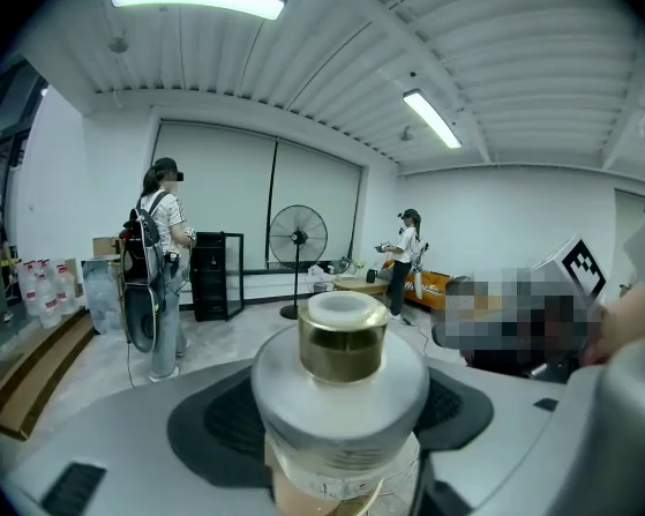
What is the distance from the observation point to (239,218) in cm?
247.5

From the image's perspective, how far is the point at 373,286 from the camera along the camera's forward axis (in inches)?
97.34

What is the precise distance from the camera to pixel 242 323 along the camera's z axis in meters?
1.949

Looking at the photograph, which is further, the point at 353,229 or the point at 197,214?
the point at 353,229

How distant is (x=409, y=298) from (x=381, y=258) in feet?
3.869

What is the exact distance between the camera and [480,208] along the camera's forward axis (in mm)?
2347

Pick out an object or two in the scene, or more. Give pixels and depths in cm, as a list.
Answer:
- container (339, 372): 5.6 cm

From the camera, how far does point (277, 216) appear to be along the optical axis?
2171 mm

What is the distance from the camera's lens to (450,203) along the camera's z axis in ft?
9.208

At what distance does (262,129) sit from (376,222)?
268.4cm

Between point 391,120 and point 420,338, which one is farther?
point 391,120

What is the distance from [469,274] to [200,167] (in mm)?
4598

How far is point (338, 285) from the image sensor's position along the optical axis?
239.8 cm

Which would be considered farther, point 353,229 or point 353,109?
point 353,229

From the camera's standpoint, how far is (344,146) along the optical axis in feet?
9.349

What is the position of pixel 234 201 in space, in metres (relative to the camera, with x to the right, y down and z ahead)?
(-1.282, -0.835, 2.401)

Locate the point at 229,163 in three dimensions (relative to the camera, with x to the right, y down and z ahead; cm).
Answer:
(-135.9, -137.9, 226.0)

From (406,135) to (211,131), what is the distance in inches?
106.20
